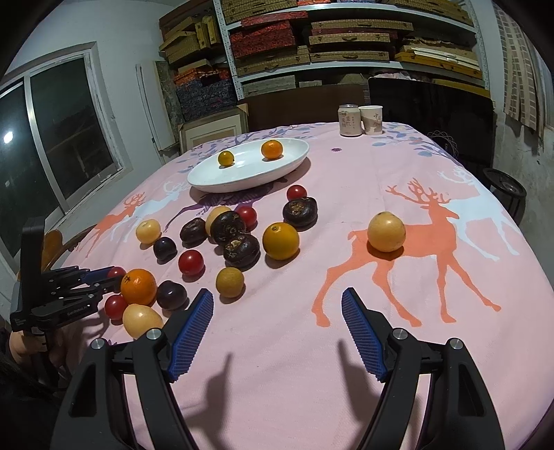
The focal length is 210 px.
camera-nearest of the spot at pixel column 327, row 377 and the spot at pixel column 143, row 288 ... spot at pixel column 327, row 377
camera-nearest of the spot at pixel column 207, row 135 and the spot at pixel column 418, row 279 ... spot at pixel column 418, row 279
camera-nearest of the spot at pixel column 414, row 162 and the spot at pixel column 319, row 206 ... spot at pixel column 319, row 206
the spot at pixel column 430, row 168 distance from viewpoint (centimeters) ... 31.1
the spot at pixel column 143, row 288 / the spot at pixel column 207, row 135 distance (centimeters) ... 160.4
